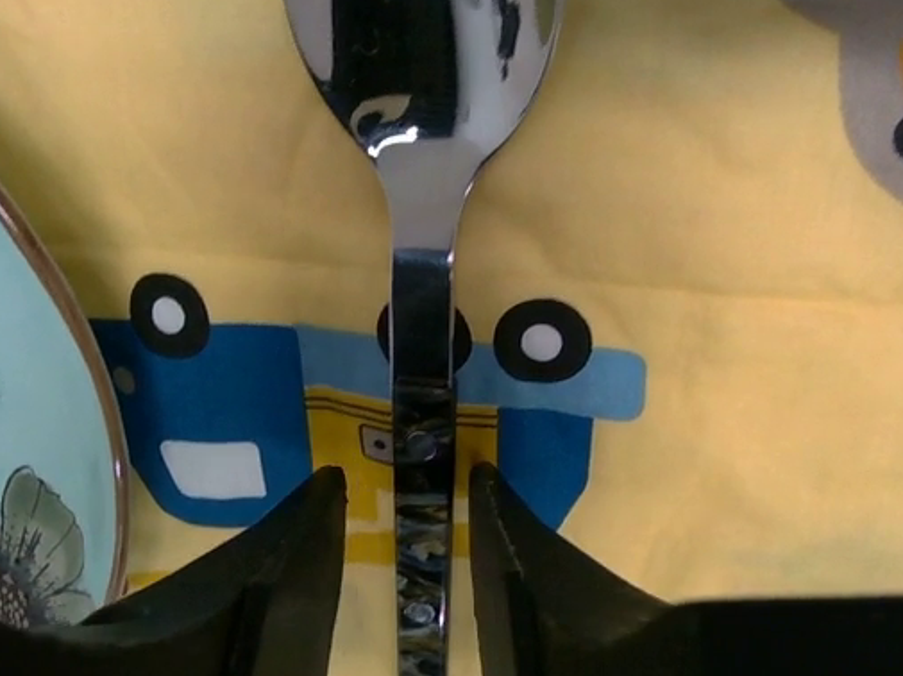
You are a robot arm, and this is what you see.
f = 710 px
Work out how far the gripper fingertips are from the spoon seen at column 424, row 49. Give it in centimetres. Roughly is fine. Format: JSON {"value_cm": 8}
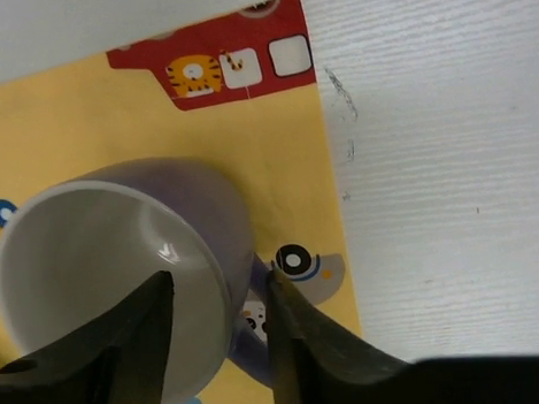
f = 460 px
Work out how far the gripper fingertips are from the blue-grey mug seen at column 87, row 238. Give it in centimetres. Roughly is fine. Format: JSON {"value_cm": 7}
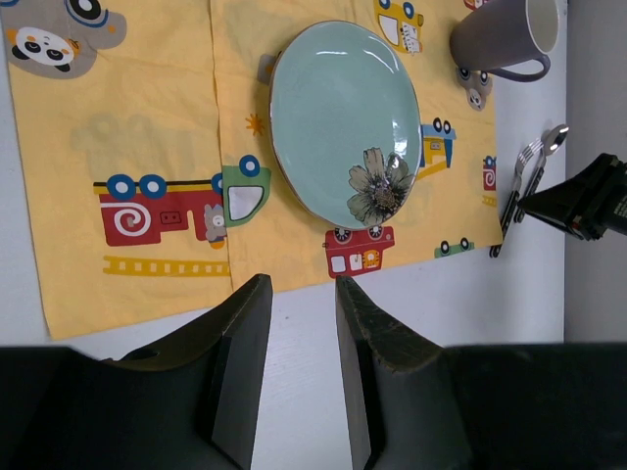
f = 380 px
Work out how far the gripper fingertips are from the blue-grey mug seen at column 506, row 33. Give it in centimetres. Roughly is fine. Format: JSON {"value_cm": 43}
